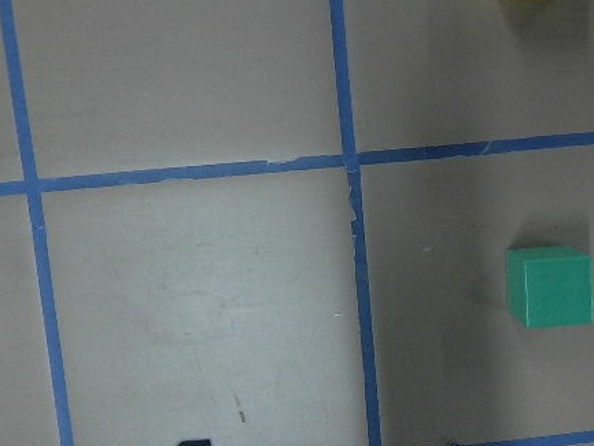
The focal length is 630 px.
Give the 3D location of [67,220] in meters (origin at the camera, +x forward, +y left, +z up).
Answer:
(0.497, 0.172, 0.002)

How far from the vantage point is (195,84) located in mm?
478

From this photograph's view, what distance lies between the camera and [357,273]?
0.488 metres

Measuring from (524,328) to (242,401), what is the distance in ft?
0.753

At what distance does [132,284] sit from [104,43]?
181mm

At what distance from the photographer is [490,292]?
1.587 feet

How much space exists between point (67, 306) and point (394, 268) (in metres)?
0.252

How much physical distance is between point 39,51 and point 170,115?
4.13 inches

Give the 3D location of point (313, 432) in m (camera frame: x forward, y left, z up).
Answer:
(0.506, -0.013, -0.167)

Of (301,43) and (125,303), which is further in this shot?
(125,303)

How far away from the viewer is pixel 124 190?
491mm

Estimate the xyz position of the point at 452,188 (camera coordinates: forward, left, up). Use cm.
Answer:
(47.6, -11.8, 2.6)

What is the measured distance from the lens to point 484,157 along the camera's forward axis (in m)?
0.471

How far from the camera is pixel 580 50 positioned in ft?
1.501

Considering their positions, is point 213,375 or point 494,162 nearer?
point 494,162

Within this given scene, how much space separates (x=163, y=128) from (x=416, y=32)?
201 mm

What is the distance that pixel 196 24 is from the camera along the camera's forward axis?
0.472m

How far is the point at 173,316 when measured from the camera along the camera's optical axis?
501mm

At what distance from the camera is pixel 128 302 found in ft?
1.646

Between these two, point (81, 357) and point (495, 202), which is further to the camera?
point (81, 357)

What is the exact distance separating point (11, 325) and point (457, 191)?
35.7 centimetres
